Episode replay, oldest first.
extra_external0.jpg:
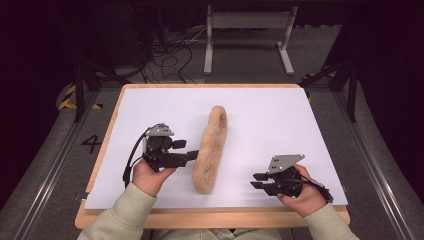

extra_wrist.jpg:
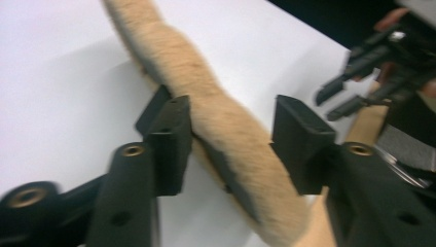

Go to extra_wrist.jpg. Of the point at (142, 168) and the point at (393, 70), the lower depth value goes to the point at (142, 168).
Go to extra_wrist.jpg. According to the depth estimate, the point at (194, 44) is 37.7 cm from the camera.
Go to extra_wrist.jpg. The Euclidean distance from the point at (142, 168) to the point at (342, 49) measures 54.9 cm.
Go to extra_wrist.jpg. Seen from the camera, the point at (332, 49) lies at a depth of 48.6 cm.
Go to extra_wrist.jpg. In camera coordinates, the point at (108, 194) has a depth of 5.7 cm.
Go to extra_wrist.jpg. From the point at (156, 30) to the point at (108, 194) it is 18.4 cm.
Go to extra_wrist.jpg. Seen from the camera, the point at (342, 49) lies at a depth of 49.3 cm.
